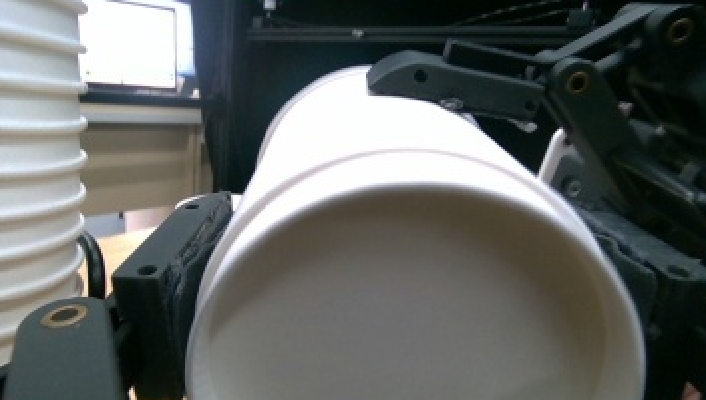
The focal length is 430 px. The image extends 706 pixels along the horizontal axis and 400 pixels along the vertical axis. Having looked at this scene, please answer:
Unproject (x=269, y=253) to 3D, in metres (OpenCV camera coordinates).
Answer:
(-0.014, 0.009, 0.073)

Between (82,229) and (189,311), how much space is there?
0.12m

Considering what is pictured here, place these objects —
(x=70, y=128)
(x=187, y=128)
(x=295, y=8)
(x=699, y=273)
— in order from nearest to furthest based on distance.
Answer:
(x=699, y=273) < (x=70, y=128) < (x=295, y=8) < (x=187, y=128)

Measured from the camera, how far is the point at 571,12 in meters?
0.95

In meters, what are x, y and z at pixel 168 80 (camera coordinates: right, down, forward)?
(-0.877, -0.565, 2.038)

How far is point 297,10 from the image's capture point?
57.08 inches

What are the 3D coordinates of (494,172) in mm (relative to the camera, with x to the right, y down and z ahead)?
(24, -5, 73)

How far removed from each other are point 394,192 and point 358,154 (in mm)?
10

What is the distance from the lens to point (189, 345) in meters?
0.07

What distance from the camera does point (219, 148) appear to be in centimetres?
160.7

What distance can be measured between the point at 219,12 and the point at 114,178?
745 millimetres

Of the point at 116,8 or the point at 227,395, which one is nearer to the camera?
the point at 227,395

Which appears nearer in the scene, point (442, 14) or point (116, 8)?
point (442, 14)

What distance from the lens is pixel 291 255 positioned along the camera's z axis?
73 millimetres

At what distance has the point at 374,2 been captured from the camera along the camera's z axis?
1.30 metres

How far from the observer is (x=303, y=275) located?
0.07 m

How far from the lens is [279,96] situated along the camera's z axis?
1.50 m

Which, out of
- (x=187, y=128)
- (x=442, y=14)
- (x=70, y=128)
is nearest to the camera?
(x=70, y=128)

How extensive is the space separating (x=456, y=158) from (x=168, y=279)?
0.05 meters

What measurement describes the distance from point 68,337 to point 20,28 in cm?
11.4

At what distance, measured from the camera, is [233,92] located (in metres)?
1.54

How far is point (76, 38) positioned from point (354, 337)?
0.502ft

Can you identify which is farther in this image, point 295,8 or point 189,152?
point 189,152
